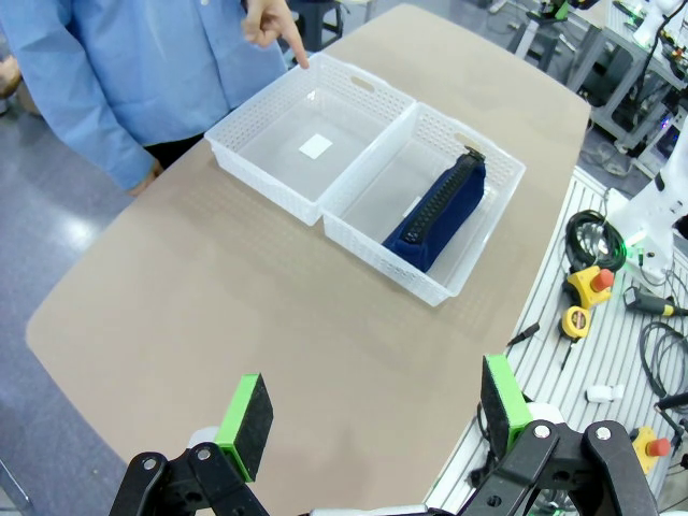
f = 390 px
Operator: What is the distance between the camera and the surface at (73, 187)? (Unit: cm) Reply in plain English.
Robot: Looking through the camera, the surface at (73, 187) is about 158.1 cm away.
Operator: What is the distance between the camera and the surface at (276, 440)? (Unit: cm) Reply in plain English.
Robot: Looking through the camera, the surface at (276, 440) is about 44.1 cm away.
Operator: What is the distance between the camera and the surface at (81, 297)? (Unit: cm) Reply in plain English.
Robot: Looking through the camera, the surface at (81, 297) is about 48.3 cm away.
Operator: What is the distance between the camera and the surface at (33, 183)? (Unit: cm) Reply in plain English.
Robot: Looking through the camera, the surface at (33, 183) is about 156.8 cm away.
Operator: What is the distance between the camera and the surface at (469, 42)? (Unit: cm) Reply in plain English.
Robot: Looking through the camera, the surface at (469, 42) is about 87.3 cm away.
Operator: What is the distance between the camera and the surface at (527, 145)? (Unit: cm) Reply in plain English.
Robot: Looking through the camera, the surface at (527, 145) is about 72.1 cm away.
